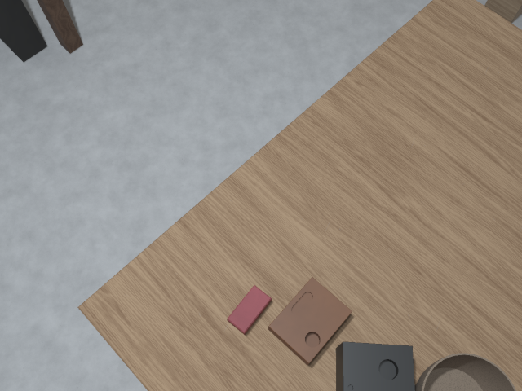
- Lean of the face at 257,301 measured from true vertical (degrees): 90°
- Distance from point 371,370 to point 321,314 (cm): 9.8 cm
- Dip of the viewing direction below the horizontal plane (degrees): 66°
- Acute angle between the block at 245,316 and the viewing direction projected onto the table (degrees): 38°
